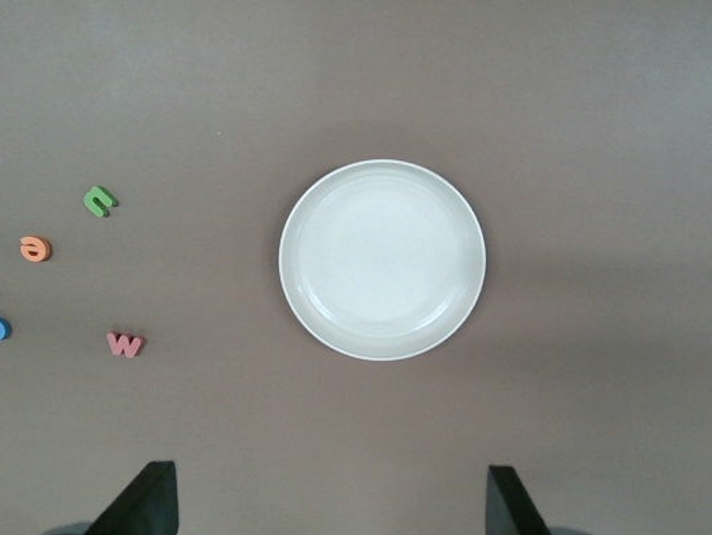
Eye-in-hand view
Please determine how far apart the spot at [356, 138] and the spot at [639, 349] are. (Unit: centimetres)
=> 36.6 centimetres.
Please determine how far apart the spot at [315, 449] and the beige plate @ [384, 260] are. (Unit: centimetres)
=> 23.1 centimetres.
Please determine how far apart the spot at [119, 172] and the spot at [573, 376] are. (Unit: centimetres)
=> 50.9 centimetres.
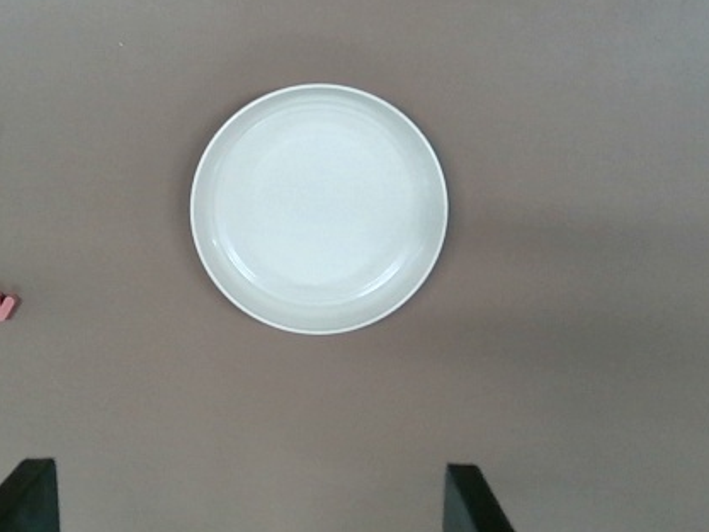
Please determine how far apart the spot at [568, 350] and the beige plate @ [320, 208] are. (Unit: centimetres)
=> 24.7 centimetres.
Please determine how far apart the spot at [68, 199] and the spot at [470, 141] are. (Unit: centimetres)
=> 32.4 centimetres.
Please determine how far apart the spot at [687, 272] and the spot at [465, 332] are. (Unit: centimetres)
=> 18.9 centimetres.
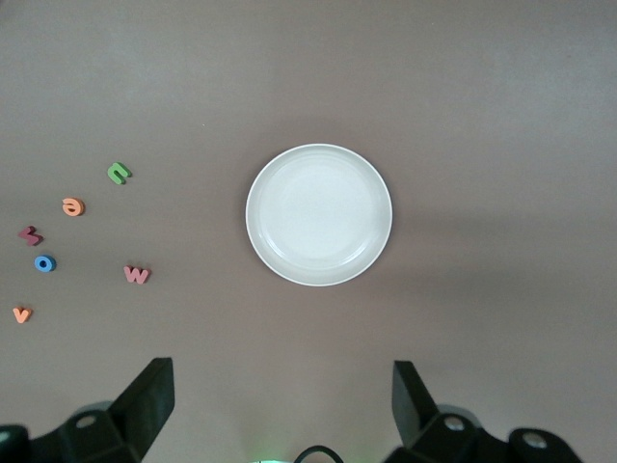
Please determine how far apart the spot at [162, 378] and the beige plate @ [320, 214] are. (Unit: centimetres)
=> 40.2 centimetres.
Please determine how far apart the spot at [227, 183] and the spot at [576, 226] are. (Unit: centimetres)
=> 50.1 centimetres.
Please determine how far apart the spot at [207, 432] and the spot at [117, 38] are. (Unit: centimetres)
=> 61.8 centimetres.
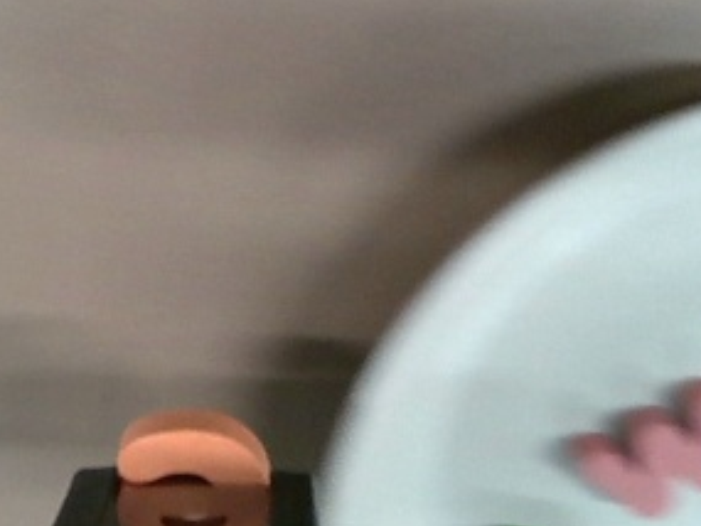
Please determine how far apart the spot at [234, 229] and the spot at [126, 453] are. (Unit: centimetres)
=> 6.1 centimetres.
Please determine how far apart the spot at [576, 475] and the spot at [648, 210] are. (Unit: centimetres)
=> 6.7 centimetres.
Please determine how far apart the spot at [286, 406] and the spot at [65, 18] are. (Unit: centimetres)
=> 9.7 centimetres.
